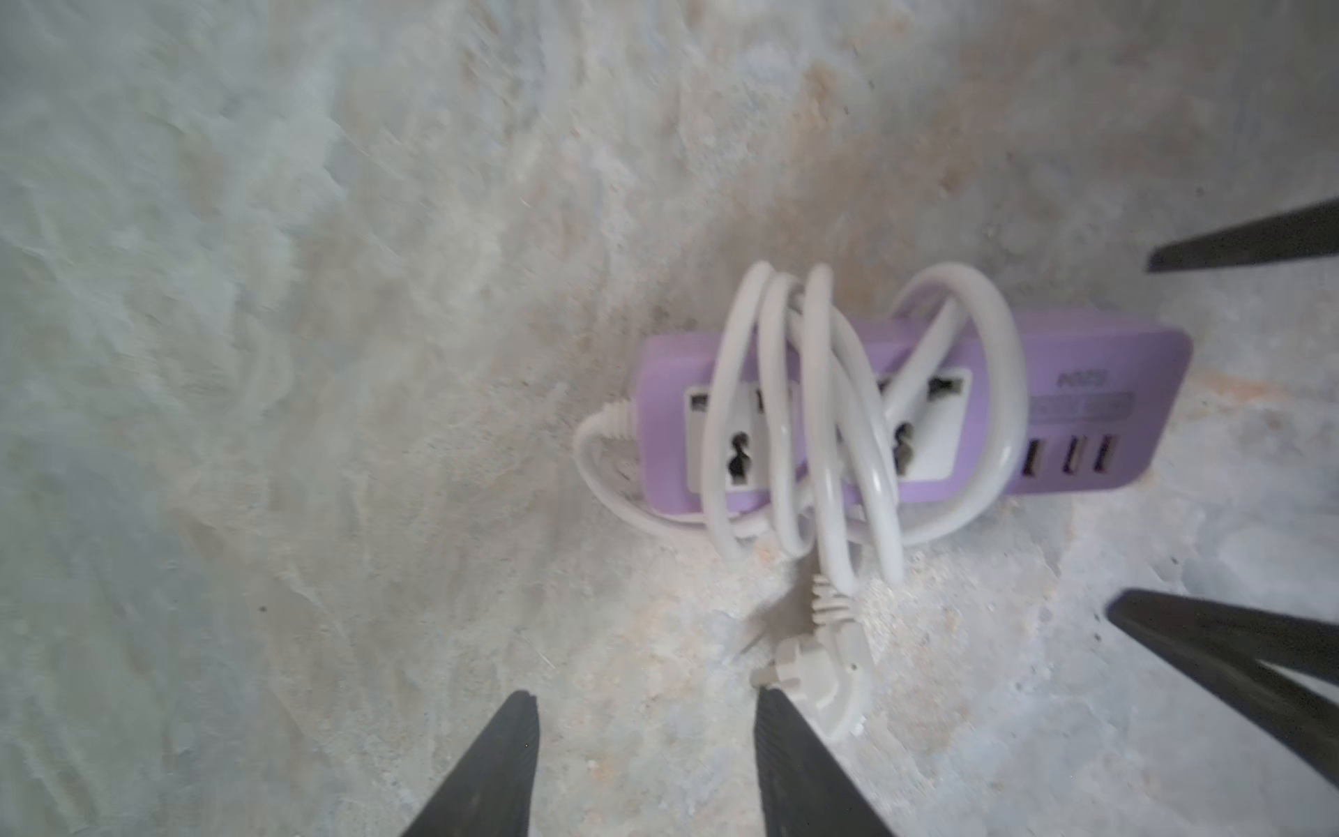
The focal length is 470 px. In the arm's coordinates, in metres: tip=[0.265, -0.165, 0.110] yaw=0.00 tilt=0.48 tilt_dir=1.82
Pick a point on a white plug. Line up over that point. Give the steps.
White plug: at (820, 669)
Where the gripper would land: (682, 565)
Offset right in the picture ≈ 0.054 m
Offset up in the picture ≈ -0.034 m
Picture right, in the arm's axes = (cos(yaw), sin(yaw)) = (cos(0.00), sin(0.00)) = (1.000, 0.000)
Picture up, in the arm's axes = (-sin(yaw), cos(yaw)) = (0.000, 1.000)
Move = offset right × picture right + offset up × picture up = 0.054 × (1.000, 0.000) + (-0.034) × (0.000, 1.000) = (0.054, -0.034) m
Target = tip + move = (0.265, -0.165) + (0.054, -0.034) = (0.319, -0.199) m
Distance to move = √(0.054² + (-0.034)²) = 0.064 m
Lined up before moving (within 0.02 m)? 0.064 ≥ 0.02, so no
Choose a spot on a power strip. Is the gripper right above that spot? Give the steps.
Power strip: at (1109, 364)
Where the gripper would land: (682, 565)
Offset right in the picture ≈ 0.120 m
Offset up in the picture ≈ 0.069 m
Picture right, in the arm's axes = (cos(yaw), sin(yaw)) = (cos(0.00), sin(0.00)) = (1.000, 0.000)
Picture up, in the arm's axes = (-sin(yaw), cos(yaw)) = (0.000, 1.000)
Move = offset right × picture right + offset up × picture up = 0.120 × (1.000, 0.000) + 0.069 × (0.000, 1.000) = (0.120, 0.069) m
Target = tip + move = (0.265, -0.165) + (0.120, 0.069) = (0.385, -0.096) m
Distance to move = √(0.120² + 0.069²) = 0.138 m
Lined up (within 0.02 m)? 0.138 ≥ 0.02, so no
